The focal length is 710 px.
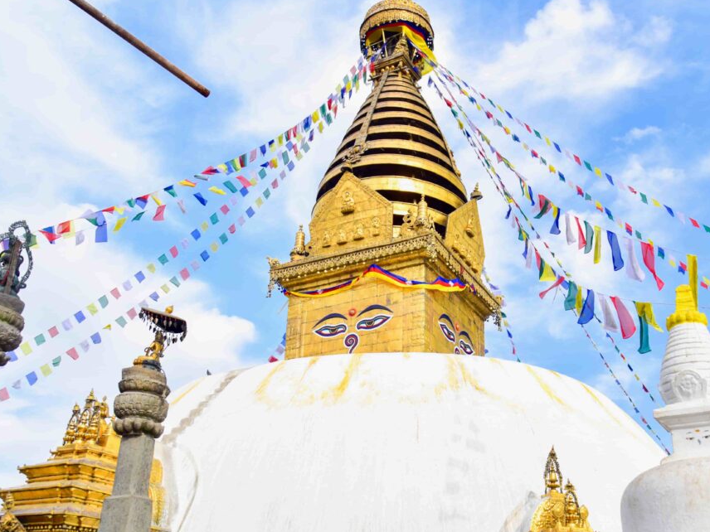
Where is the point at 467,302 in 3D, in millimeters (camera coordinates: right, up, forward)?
(2783, -887, 17282)

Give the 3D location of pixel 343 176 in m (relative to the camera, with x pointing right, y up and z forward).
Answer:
(-0.27, 2.25, 17.95)

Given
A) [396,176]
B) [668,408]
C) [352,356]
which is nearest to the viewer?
[668,408]

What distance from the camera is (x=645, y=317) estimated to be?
1045 centimetres

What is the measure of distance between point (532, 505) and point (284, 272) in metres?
10.7

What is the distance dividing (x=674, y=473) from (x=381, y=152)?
16.3 meters

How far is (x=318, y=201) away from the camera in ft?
62.2

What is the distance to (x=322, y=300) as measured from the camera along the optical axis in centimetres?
1658

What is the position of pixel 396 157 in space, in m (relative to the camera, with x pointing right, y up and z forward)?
(1.11, 2.90, 18.80)

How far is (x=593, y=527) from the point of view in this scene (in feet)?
24.6

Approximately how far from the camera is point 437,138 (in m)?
20.1

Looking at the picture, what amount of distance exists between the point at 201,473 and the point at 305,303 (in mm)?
8356

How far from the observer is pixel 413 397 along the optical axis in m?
8.94

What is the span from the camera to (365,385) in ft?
30.7

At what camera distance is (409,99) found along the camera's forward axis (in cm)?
2099

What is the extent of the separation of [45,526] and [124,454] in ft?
8.19

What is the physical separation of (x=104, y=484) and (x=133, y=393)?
2680mm

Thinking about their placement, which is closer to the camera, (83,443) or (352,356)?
(83,443)

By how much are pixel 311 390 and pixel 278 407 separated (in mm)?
492

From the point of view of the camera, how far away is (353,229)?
1708cm

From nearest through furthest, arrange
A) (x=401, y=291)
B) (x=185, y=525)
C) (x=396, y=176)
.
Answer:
(x=185, y=525), (x=401, y=291), (x=396, y=176)

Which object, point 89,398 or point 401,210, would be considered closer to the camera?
point 89,398
